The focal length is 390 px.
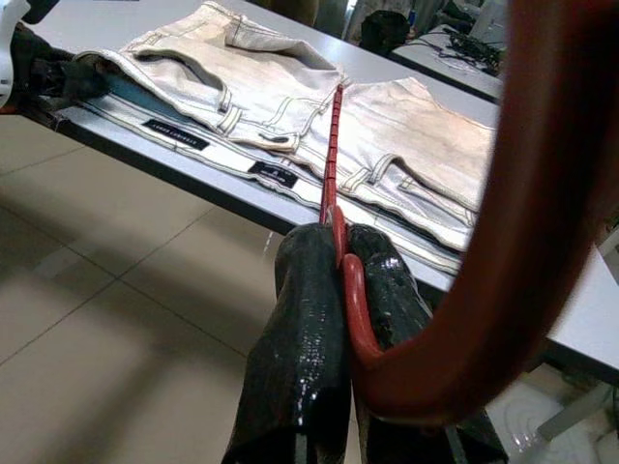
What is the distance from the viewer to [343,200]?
338 millimetres

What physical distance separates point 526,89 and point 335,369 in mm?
45

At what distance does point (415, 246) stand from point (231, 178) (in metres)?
0.159

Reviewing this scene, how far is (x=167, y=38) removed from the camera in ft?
1.632

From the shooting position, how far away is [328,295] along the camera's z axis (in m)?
0.066

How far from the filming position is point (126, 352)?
87.7 cm

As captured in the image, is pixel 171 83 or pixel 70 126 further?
pixel 171 83

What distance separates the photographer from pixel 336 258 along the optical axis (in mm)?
80

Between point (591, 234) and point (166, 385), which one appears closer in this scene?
point (591, 234)

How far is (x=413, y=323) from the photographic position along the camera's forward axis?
6.2 cm

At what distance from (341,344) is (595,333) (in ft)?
1.129

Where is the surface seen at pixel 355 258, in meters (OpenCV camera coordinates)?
(0.009, 0.006, 0.075)

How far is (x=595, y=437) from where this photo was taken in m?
1.024

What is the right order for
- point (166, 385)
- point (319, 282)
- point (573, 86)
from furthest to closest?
1. point (166, 385)
2. point (319, 282)
3. point (573, 86)

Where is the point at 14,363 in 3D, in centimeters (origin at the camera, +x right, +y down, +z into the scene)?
(-59.7, 27.5, 80.0)

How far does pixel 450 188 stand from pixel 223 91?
254 mm

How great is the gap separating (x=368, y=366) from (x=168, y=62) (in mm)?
439

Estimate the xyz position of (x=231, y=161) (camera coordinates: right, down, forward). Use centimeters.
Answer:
(-6.6, -5.6, 33.3)

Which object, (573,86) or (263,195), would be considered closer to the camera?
(573,86)

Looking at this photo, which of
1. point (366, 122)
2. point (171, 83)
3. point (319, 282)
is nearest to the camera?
point (319, 282)

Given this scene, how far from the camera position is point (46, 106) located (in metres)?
0.306

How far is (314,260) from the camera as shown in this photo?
75 millimetres

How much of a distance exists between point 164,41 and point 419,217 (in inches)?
15.04
